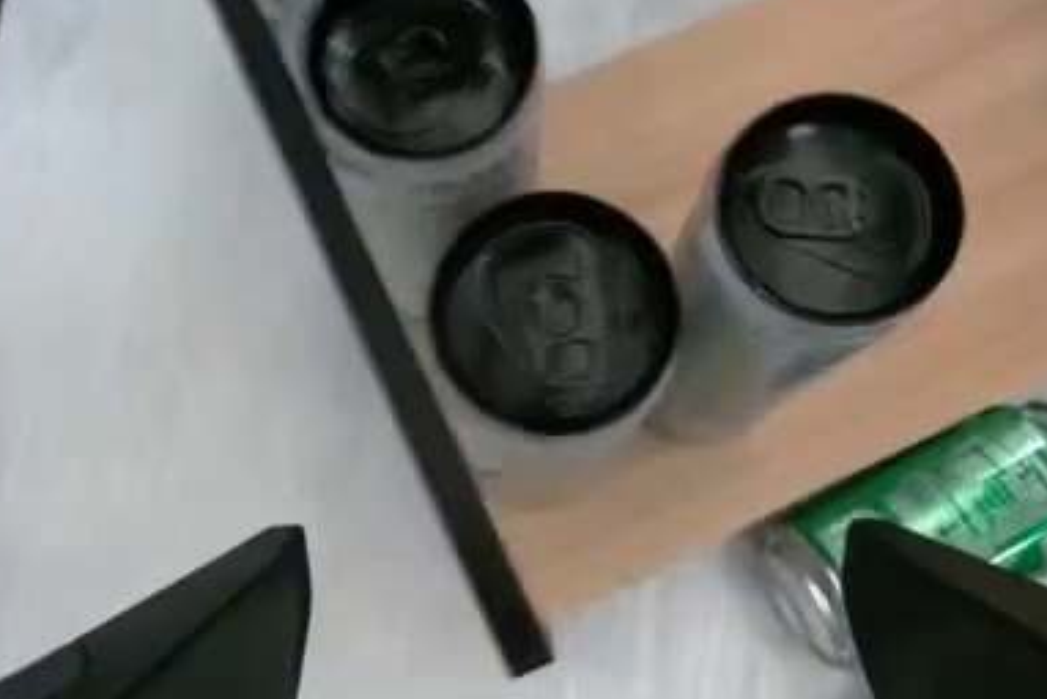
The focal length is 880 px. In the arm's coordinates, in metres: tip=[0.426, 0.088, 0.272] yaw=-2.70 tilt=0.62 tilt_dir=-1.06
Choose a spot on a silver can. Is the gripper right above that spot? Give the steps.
Silver can: at (820, 234)
Spot straight below the gripper: (551, 629)
Offset right in the picture: about 0.056 m
Offset up in the picture: about 0.076 m
Picture right, in the arm's axes = (cos(yaw), sin(yaw)) = (cos(-2.70), sin(-2.70)) = (-0.904, -0.427)
Picture up, in the arm's axes = (-sin(yaw), cos(yaw)) = (0.427, -0.904)
Move = offset right * picture right + offset up * picture up = 0.056 * (-0.904, -0.427) + 0.076 * (0.427, -0.904) = (-0.018, -0.093) m
Goal = tip + move = (0.426, 0.088) + (-0.018, -0.093) = (0.408, -0.005) m
Distance to move = sqrt((-0.018)^2 + (-0.093)^2) = 0.095 m
Lined up (within 0.02 m)? 0.095 >= 0.02, so no
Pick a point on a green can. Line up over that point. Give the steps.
Green can: at (1004, 489)
Spot straight below the gripper: (551, 629)
Offset right in the picture: about 0.162 m
Offset up in the picture: about 0.047 m
Picture right, in the arm's axes = (cos(yaw), sin(yaw)) = (cos(-2.70), sin(-2.70)) = (-0.904, -0.427)
Picture up, in the arm's axes = (-sin(yaw), cos(yaw)) = (0.427, -0.904)
Move = offset right * picture right + offset up * picture up = 0.162 * (-0.904, -0.427) + 0.047 * (0.427, -0.904) = (-0.126, -0.112) m
Goal = tip + move = (0.426, 0.088) + (-0.126, -0.112) = (0.300, -0.024) m
Distance to move = sqrt((-0.126)^2 + (-0.112)^2) = 0.169 m
Lined up already (within 0.02 m)? 0.169 >= 0.02, so no
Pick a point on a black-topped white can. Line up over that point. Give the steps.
Black-topped white can: at (552, 300)
Spot straight below the gripper: (551, 629)
Offset right in the picture: about -0.001 m
Offset up in the picture: about 0.063 m
Picture right, in the arm's axes = (cos(yaw), sin(yaw)) = (cos(-2.70), sin(-2.70)) = (-0.904, -0.427)
Picture up, in the arm's axes = (-sin(yaw), cos(yaw)) = (0.427, -0.904)
Move = offset right * picture right + offset up * picture up = -0.001 * (-0.904, -0.427) + 0.063 * (0.427, -0.904) = (0.028, -0.057) m
Goal = tip + move = (0.426, 0.088) + (0.028, -0.057) = (0.454, 0.031) m
Distance to move = sqrt(0.028^2 + (-0.057)^2) = 0.064 m
Lined up already (within 0.02 m)? 0.064 >= 0.02, so no
